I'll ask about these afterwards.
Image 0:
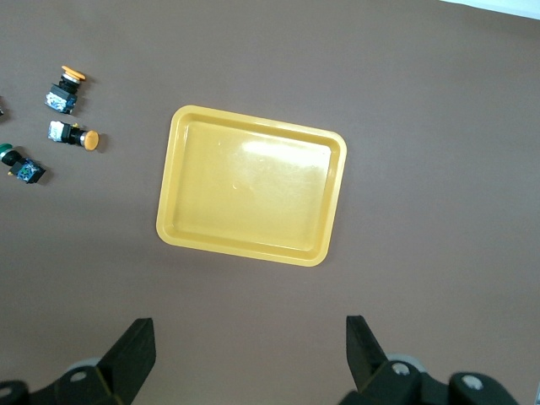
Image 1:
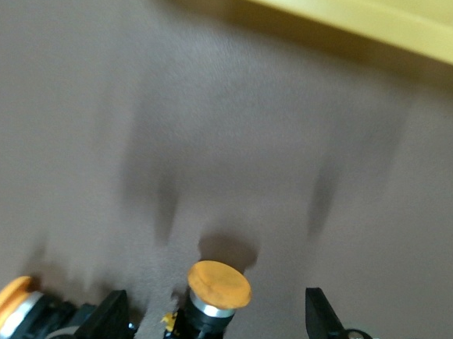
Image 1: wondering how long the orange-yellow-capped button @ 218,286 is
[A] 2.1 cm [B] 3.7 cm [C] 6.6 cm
B

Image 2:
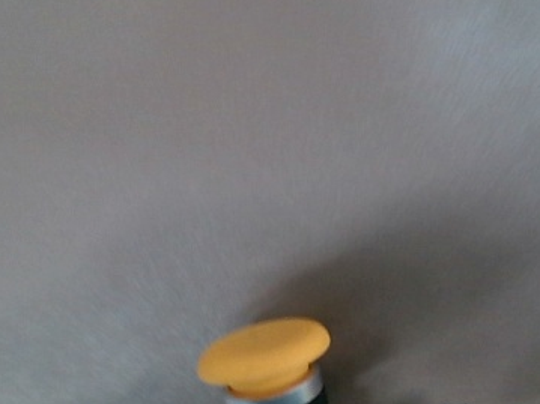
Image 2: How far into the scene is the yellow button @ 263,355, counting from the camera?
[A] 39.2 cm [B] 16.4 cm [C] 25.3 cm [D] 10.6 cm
B

